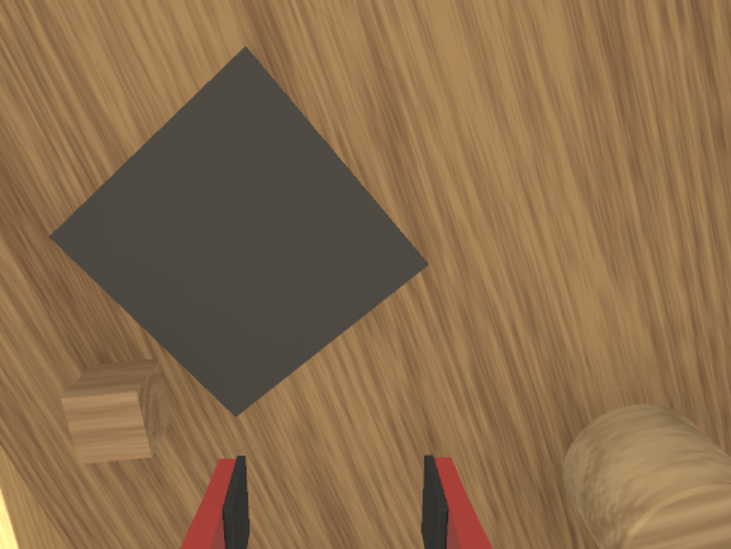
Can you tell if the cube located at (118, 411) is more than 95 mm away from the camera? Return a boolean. true
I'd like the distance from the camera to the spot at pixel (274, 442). 222 mm
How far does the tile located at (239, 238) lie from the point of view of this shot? 196 mm
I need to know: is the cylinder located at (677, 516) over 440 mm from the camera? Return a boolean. false
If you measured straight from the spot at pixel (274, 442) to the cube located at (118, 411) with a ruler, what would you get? 60 mm
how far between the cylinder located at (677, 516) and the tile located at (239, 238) 159 mm
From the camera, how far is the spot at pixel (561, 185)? 199 mm
